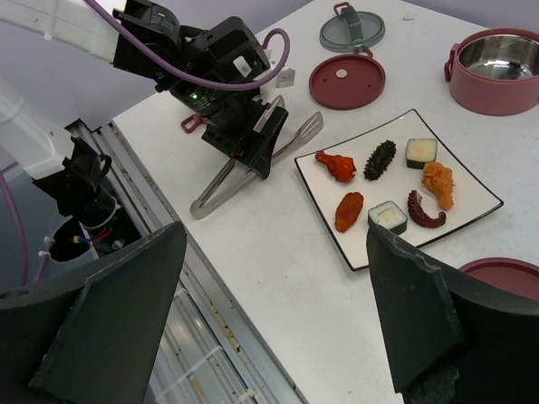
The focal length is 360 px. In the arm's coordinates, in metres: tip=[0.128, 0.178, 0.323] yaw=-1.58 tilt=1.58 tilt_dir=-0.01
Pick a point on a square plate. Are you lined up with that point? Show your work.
Square plate: at (476, 202)
Going straight down, the gripper lands at: (341, 386)
Gap right in the image ≈ 0.196 m
Gap up in the image ≈ 0.204 m
Image right, in the arm's axes = (cos(yaw), sin(yaw)) = (cos(-1.58), sin(-1.58)) = (-0.009, -1.000)
Image up, in the arm's axes = (-sin(yaw), cos(yaw)) = (1.000, -0.009)
Move = gap right × image right + gap up × image up = 0.196 × (-0.009, -1.000) + 0.204 × (1.000, -0.009) = (0.202, -0.198) m
Goal = tip + move = (0.128, 0.178) + (0.202, -0.198) = (0.330, -0.020) m
Distance to move = √(0.202² + (-0.198)²) = 0.283 m
Lined up (within 0.02 m)? 0.283 ≥ 0.02, so no
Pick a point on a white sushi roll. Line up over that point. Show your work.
White sushi roll: at (387, 214)
Going straight down, the gripper lands at: (341, 386)
Gap right in the image ≈ 0.078 m
Gap up in the image ≈ 0.191 m
Image right, in the arm's axes = (cos(yaw), sin(yaw)) = (cos(-1.58), sin(-1.58)) = (-0.009, -1.000)
Image up, in the arm's axes = (-sin(yaw), cos(yaw)) = (1.000, -0.009)
Move = gap right × image right + gap up × image up = 0.078 × (-0.009, -1.000) + 0.191 × (1.000, -0.009) = (0.190, -0.080) m
Goal = tip + move = (0.128, 0.178) + (0.190, -0.080) = (0.318, 0.098) m
Distance to move = √(0.190² + (-0.080)²) = 0.206 m
Already lined up (within 0.02 m)? 0.206 ≥ 0.02, so no
